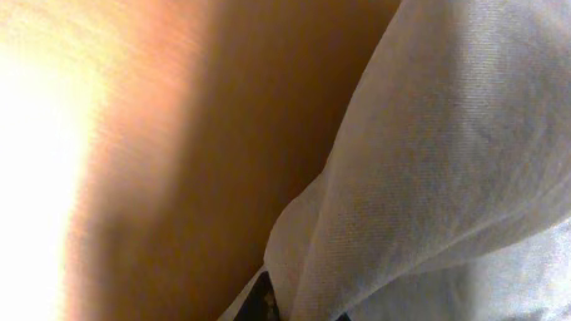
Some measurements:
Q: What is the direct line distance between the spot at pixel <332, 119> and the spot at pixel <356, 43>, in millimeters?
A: about 27 mm
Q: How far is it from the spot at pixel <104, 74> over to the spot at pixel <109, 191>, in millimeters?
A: about 30 mm
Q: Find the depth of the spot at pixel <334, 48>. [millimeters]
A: about 133 mm
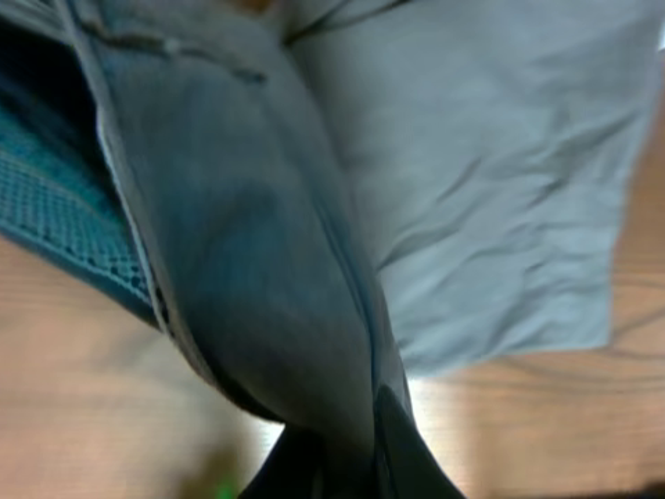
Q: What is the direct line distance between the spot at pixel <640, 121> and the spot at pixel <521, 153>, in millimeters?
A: about 97 mm
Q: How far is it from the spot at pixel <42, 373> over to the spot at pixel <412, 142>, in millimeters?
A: about 329 mm
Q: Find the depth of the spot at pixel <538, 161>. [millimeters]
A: about 334 mm
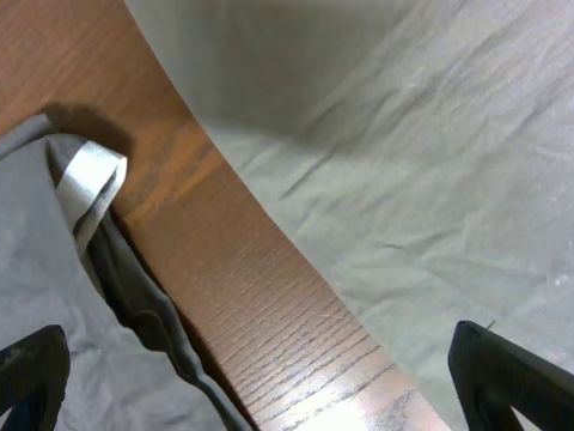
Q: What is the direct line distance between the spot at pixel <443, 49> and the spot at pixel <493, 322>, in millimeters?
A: about 150 mm
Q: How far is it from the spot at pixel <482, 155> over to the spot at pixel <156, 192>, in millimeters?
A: about 195 mm
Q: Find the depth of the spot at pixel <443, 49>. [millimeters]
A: about 205 mm
